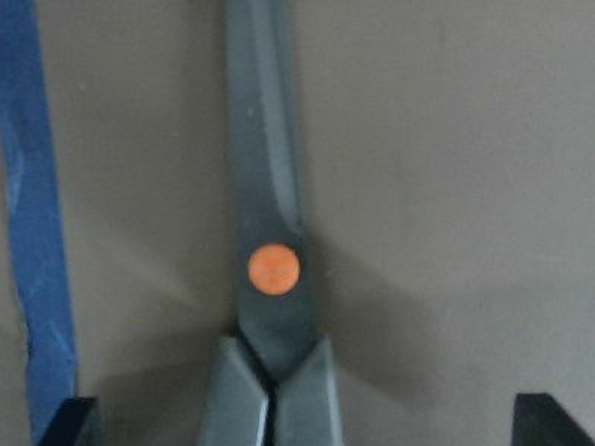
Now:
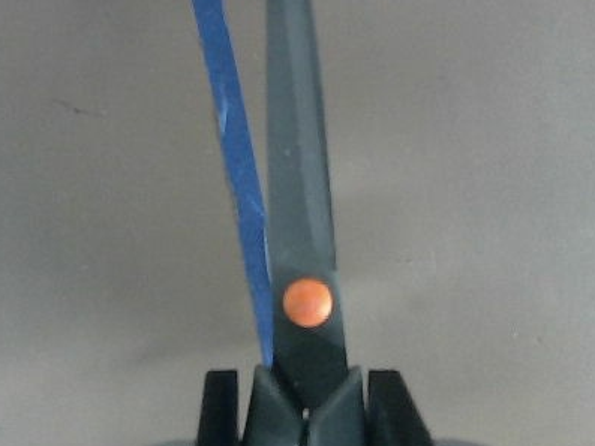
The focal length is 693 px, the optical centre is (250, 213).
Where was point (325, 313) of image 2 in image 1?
moved
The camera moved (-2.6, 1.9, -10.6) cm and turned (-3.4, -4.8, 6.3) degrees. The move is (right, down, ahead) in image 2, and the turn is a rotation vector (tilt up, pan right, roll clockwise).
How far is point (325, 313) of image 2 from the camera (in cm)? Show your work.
In image 1: it moved, so can't triangulate
Depth ≈ 14.6 cm
